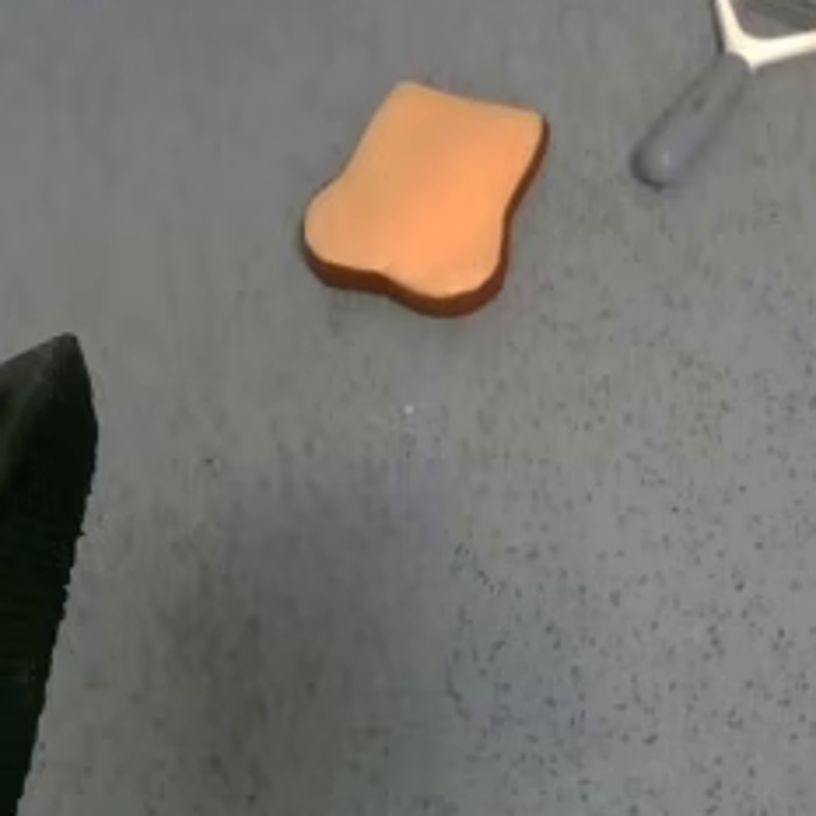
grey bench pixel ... column 481, row 702
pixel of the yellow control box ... not visible
